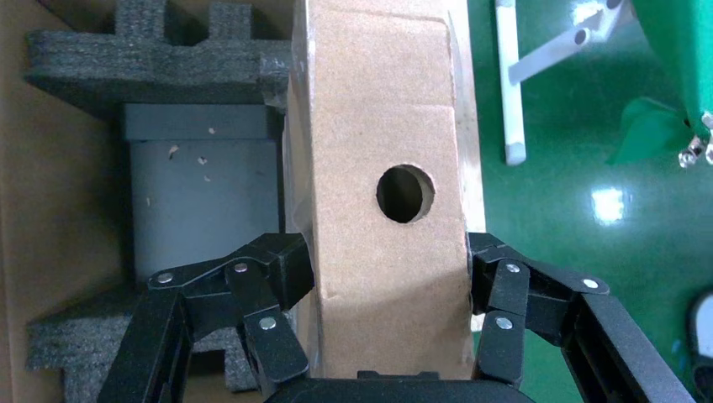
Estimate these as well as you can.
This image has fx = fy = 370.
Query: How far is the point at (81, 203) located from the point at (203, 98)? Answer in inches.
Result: Approx. 7.0 inches
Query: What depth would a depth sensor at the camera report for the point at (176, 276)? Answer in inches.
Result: Approx. 4.2 inches
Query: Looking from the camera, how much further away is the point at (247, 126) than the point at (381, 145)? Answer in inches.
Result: Approx. 12.8 inches
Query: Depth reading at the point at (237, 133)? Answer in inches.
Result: Approx. 17.5 inches
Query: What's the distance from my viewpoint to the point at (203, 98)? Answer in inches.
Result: Approx. 16.0 inches
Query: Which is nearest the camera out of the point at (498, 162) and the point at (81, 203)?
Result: The point at (81, 203)
